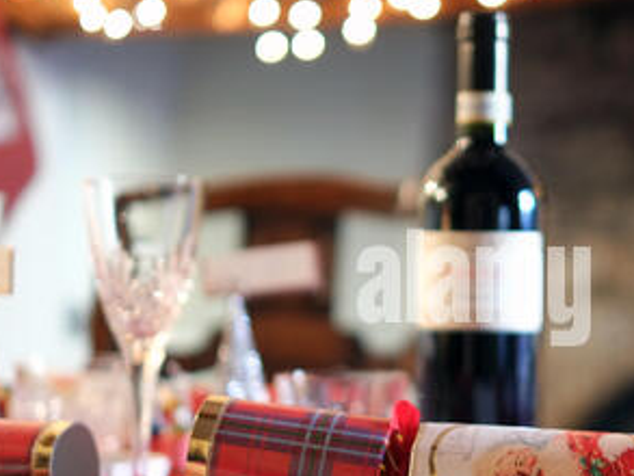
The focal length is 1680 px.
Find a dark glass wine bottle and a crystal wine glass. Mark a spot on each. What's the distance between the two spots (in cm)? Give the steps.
Dark glass wine bottle: pixel (479, 226), depth ≈ 101.6 cm
Crystal wine glass: pixel (143, 275), depth ≈ 101.0 cm
Offset in the image plane ≈ 20.4 cm
Depth offset = 101.6 - 101.0 = 0.6 cm
Distance = √(offset in the image plane² + depth offset²) = √(20.4² + 0.6²) = 20.4 cm
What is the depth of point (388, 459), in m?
0.83
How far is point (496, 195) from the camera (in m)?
1.03
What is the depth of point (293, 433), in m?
0.83
